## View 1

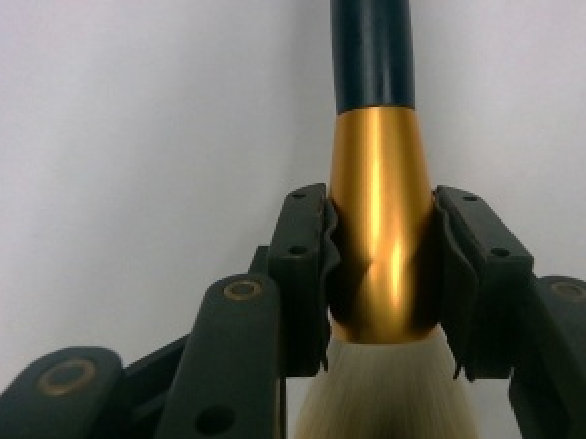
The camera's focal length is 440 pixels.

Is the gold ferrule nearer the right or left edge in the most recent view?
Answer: Right.
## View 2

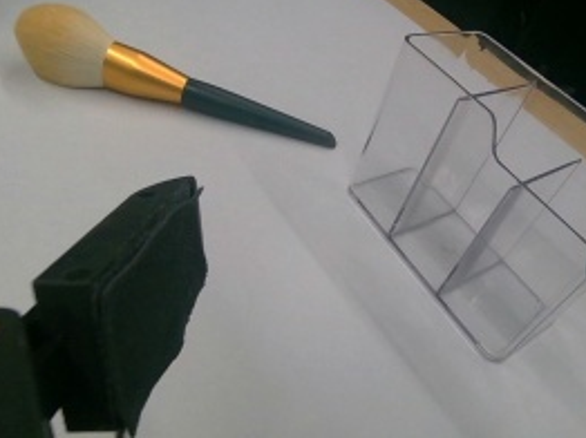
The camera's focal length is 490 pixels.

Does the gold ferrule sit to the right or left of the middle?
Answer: Left.
